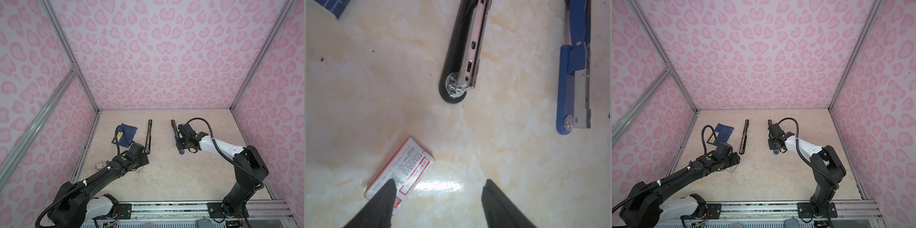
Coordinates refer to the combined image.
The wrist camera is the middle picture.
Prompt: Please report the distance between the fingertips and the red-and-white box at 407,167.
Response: 2.2 inches

